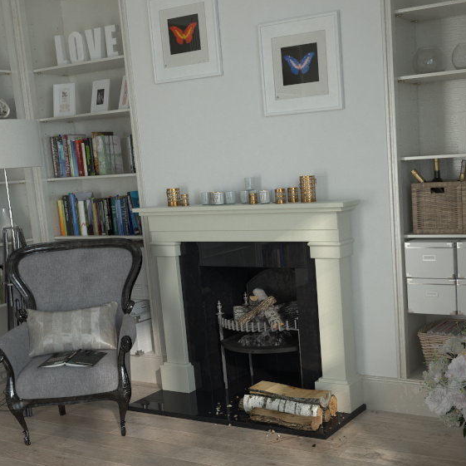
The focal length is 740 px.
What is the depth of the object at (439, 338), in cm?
409.5
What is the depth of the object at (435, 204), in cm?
390.9
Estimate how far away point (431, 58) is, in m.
3.755
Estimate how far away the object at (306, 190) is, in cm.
400.0
